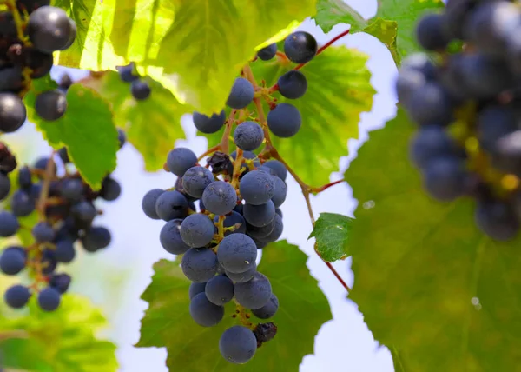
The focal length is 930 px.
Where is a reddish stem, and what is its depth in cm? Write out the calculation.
Pixel: (326, 186)
Edge pixels: (311, 191), (345, 180)
Size in pixels = √((345 - 311)² + (191 - 180)²) = 36 px
Actual size ≈ 1.5 cm
Distance = focal length × actual size / size in pixels = 930 × 1.5 / 36 = 38.8 cm
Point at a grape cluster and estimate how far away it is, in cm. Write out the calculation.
Pixel: (233, 209)
Edge pixels: (222, 355), (264, 48)
Size in pixels = √((264 - 222)² + (355 - 48)²) = 310 px
Actual size ≈ 11.2 cm
Distance = focal length × actual size / size in pixels = 930 × 11.2 / 310 = 33.6 cm
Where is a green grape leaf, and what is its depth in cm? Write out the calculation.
Pixel: (324, 110)
Edge pixels: (306, 182), (339, 46)
Size in pixels = √((339 - 306)² + (182 - 46)²) = 140 px
Actual size ≈ 6.4 cm
Distance = focal length × actual size / size in pixels = 930 × 6.4 / 140 = 42.5 cm
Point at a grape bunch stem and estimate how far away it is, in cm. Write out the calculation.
Pixel: (278, 157)
Edge pixels: (249, 66), (348, 290)
Size in pixels = √((348 - 249)² + (290 - 66)²) = 245 px
Actual size ≈ 9.7 cm
Distance = focal length × actual size / size in pixels = 930 × 9.7 / 245 = 36.8 cm
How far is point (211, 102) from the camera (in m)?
0.318
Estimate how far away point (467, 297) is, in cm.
26.9
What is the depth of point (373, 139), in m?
0.267
